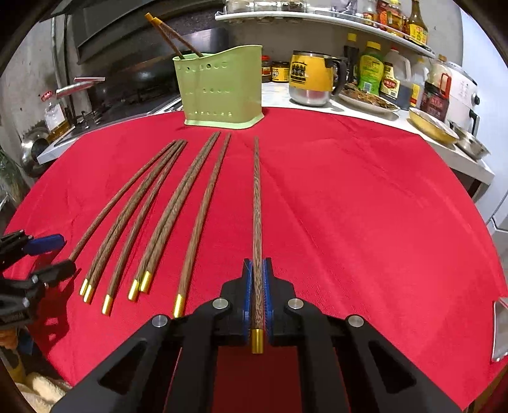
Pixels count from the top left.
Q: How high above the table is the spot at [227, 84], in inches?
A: ~2.8 inches
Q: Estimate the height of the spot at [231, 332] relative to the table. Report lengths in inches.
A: ~2.0 inches
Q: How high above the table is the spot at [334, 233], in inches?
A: ~0.0 inches
